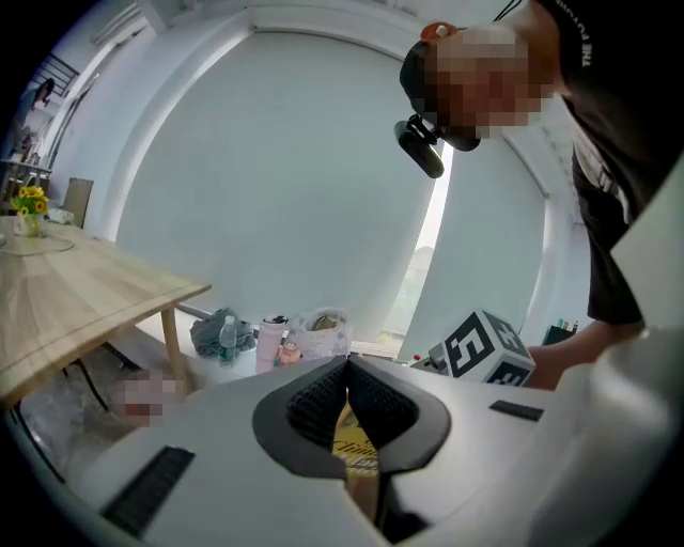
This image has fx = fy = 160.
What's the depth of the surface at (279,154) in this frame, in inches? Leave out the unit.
25.4
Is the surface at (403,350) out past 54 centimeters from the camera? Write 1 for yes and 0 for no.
1
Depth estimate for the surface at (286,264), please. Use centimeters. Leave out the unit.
74.5
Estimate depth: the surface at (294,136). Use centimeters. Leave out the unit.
63.9
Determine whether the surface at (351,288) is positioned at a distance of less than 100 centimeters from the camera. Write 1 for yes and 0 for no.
1
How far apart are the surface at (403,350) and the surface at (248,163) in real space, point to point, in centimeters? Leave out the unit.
132.4
